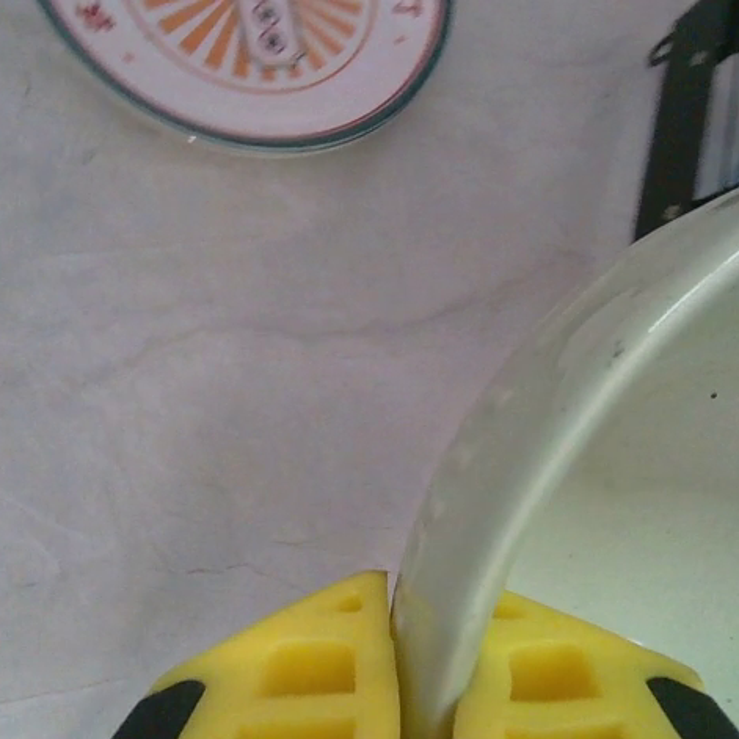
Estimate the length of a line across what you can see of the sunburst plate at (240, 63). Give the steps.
True size ≈ 15.2 cm
Edges: (96, 76), (427, 76)
Size in pixels = 427 - 96 = 331 px
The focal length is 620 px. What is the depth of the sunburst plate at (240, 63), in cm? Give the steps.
Distance = focal length · true size / size in pixels = 620 · 15.2 / 331 = 28.5 cm
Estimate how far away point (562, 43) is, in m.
0.381
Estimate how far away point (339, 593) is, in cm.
8.3
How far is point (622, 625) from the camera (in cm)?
12.9
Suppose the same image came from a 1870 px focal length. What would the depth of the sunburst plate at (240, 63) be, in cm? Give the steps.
Distance = focal length · true size / size in pixels = 1870 · 15.2 / 331 = 85.9 cm
